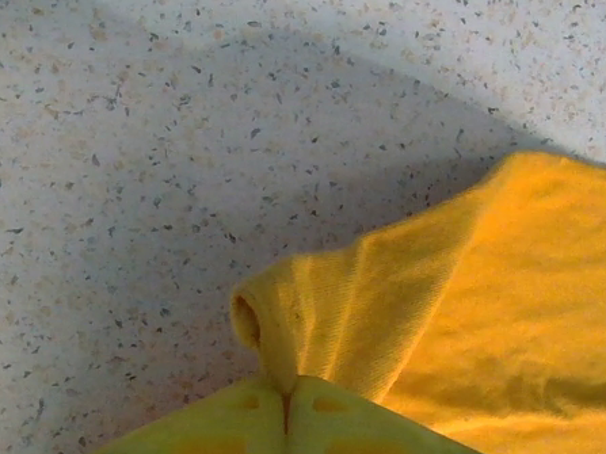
In camera coordinates, point (216, 447) has a depth of 0.072 metres.
Relative to the camera, point (442, 248) sits at a depth of 0.209 metres.
As the crow flies, point (442, 248) to point (50, 311) is 0.147 metres.
The actual distance between point (216, 447) and point (243, 243) is close to 0.131 metres.
As for point (25, 41) and point (481, 355), the farther away is point (481, 355).
By my estimate, point (240, 370) is 0.203 metres from the camera.
